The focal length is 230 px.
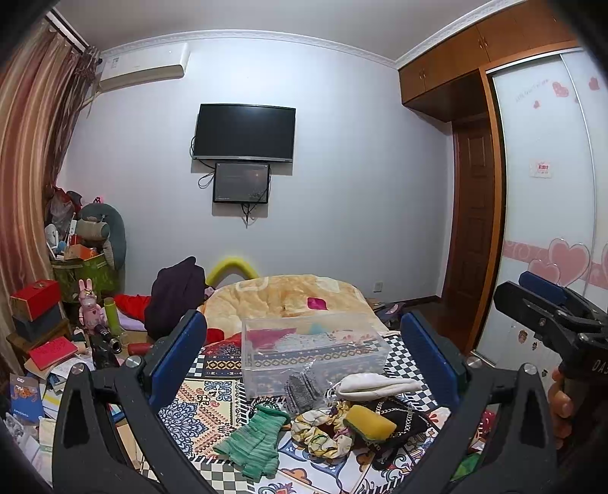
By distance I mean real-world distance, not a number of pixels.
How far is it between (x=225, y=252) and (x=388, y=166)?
156.1cm

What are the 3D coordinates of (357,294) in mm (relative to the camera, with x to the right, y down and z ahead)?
(254, 237, 1094)

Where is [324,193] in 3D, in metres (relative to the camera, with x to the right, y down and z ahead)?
(0.155, -0.403, 1.800)

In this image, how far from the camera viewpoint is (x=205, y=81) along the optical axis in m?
1.395

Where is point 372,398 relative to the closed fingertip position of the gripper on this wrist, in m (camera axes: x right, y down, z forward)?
(0.102, 0.193, 0.153)

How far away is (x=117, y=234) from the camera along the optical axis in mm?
1307

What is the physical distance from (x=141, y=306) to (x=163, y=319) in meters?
0.264

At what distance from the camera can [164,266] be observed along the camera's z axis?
61.42 inches

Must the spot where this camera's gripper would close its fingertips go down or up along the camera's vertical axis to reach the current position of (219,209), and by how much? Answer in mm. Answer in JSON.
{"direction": "up", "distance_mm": 299}

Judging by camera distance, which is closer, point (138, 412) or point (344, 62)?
point (138, 412)

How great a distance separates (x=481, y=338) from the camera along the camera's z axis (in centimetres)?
114.8

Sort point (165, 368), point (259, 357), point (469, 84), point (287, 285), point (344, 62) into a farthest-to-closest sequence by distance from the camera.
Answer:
point (344, 62) → point (469, 84) → point (287, 285) → point (259, 357) → point (165, 368)

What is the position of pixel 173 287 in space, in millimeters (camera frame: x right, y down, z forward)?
(-577, 187, 898)

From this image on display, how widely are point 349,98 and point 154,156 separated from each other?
5.481 ft

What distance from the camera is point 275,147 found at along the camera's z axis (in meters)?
1.580

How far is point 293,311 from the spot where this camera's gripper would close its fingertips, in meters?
0.793

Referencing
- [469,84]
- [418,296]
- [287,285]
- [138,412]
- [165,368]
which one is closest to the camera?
[138,412]

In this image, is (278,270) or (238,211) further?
(278,270)

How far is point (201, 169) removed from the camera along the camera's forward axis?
1529 millimetres

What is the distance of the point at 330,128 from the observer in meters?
1.723

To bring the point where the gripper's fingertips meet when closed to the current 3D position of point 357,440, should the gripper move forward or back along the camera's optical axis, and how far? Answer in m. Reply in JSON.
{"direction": "forward", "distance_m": 0.098}

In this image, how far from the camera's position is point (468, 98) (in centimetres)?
135.1

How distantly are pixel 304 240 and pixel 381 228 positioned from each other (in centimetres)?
71.3

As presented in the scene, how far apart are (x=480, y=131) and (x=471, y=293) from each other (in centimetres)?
161.4

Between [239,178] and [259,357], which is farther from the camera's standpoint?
[239,178]

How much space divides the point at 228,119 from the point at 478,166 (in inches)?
89.04

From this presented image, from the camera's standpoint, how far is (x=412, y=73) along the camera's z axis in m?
1.595
